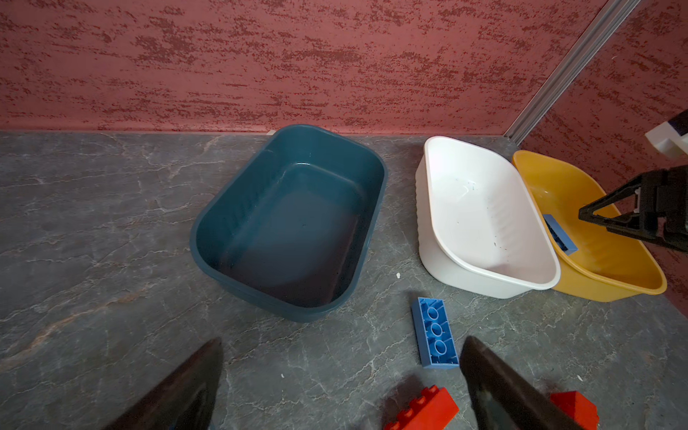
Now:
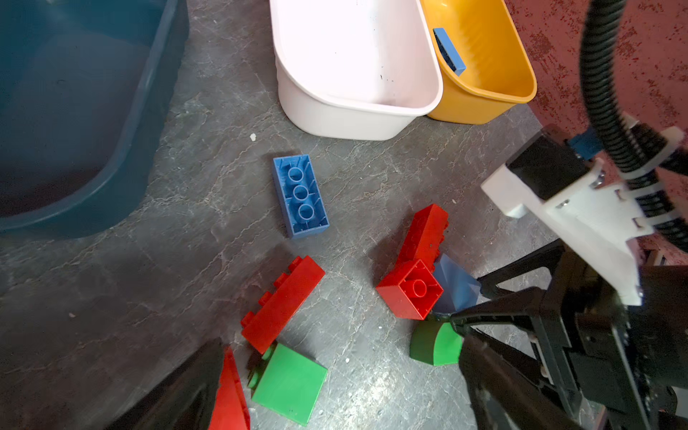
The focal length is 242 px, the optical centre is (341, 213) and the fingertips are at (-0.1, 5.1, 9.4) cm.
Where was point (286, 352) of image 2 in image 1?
out of view
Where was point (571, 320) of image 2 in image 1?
out of view
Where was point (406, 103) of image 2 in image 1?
[522, 272]
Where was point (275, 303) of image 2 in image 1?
[419, 423]
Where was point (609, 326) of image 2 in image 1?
out of view
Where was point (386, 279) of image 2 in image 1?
out of view
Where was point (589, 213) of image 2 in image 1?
out of view
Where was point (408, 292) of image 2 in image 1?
out of view
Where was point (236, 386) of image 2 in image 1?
out of view
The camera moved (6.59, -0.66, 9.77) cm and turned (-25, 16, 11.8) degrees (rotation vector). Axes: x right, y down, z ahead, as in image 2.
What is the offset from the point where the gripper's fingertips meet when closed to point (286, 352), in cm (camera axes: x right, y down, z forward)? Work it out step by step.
In image 1: out of view, so can't triangulate
Estimated depth ≈ 15.7 cm
Right of the camera ≈ -3.6 cm
Down from the camera ≈ 8.4 cm
Offset = (right, down, depth) - fingertips = (-3.6, 8.4, 15.7) - (-0.1, 5.1, 9.4) = (-3.5, 3.3, 6.3) cm
If I closed now, would that point be between the fingertips? no
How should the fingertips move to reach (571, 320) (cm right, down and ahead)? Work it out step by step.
In image 1: out of view, so can't triangulate
Estimated depth ≈ 12.6 cm
Right of the camera ≈ 12.0 cm
Down from the camera ≈ 5.2 cm
Offset = (right, down, depth) - fingertips = (12.0, 5.2, 12.6) - (-0.1, 5.1, 9.4) = (12.1, 0.1, 3.2) cm
If I closed now, would that point be between the fingertips? no
